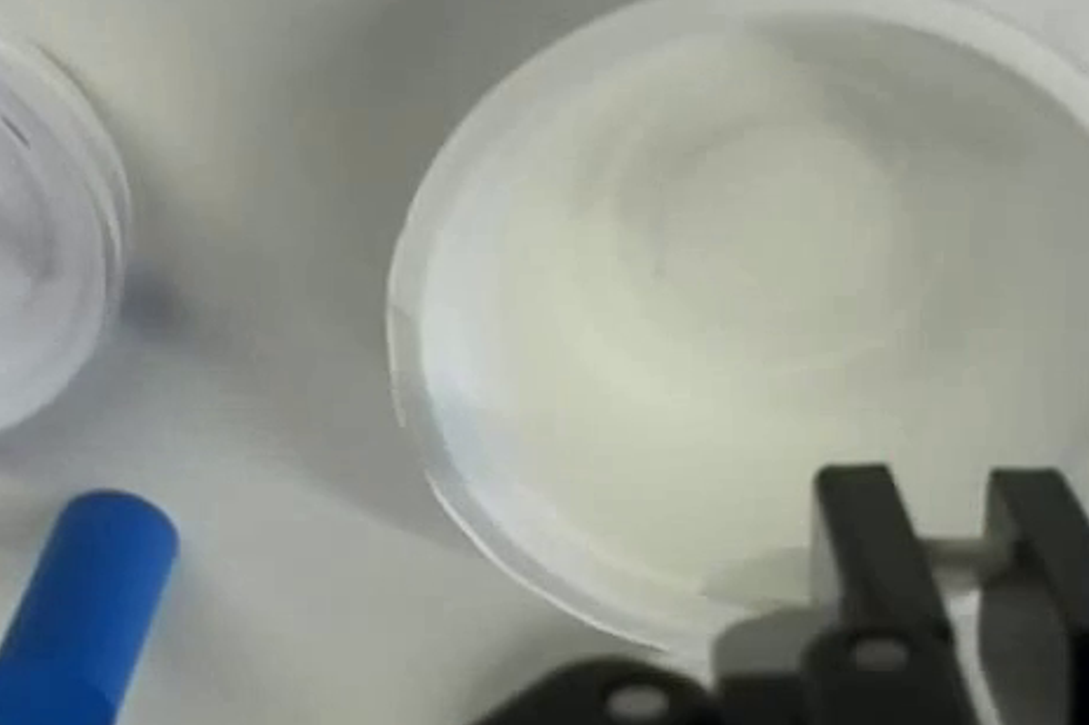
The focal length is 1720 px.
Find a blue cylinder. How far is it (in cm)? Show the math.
Pixel: (104, 566)
Endpoints: (22, 600), (140, 652)
Apparent size = sqrt((140 - 22)^2 + (652 - 600)^2) = 129 px
Physical size: about 2.8 cm
Depth = focal length * physical size / apparent size = 1720 * 2.8 / 129 = 37.3 cm
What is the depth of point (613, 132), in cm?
35.9
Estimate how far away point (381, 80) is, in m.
0.36
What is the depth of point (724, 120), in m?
0.36
